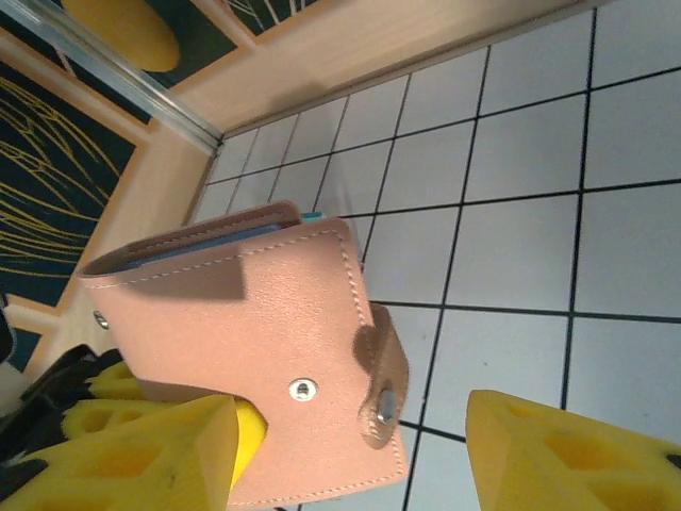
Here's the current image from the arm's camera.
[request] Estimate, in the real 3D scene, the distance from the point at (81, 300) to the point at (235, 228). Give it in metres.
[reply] roughly 0.681 metres
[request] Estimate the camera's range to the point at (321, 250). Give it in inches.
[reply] roughly 4.5 inches
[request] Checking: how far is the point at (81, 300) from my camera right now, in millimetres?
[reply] roughly 678 millimetres
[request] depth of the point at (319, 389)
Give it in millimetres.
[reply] roughly 131 millimetres
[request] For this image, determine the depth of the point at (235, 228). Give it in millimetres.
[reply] roughly 125 millimetres
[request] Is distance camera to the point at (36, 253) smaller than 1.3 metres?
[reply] yes
